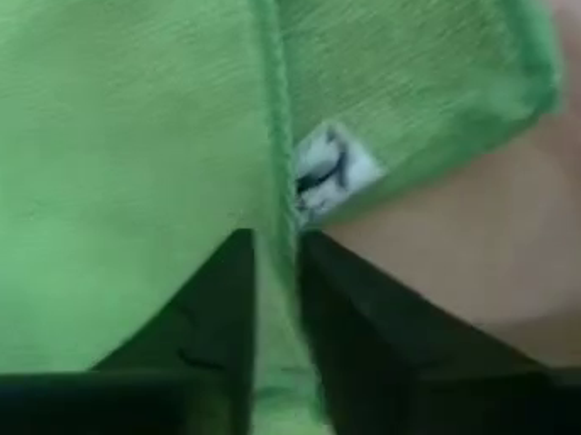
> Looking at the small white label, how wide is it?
1.7 cm
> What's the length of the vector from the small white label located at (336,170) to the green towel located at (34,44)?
7.5 cm
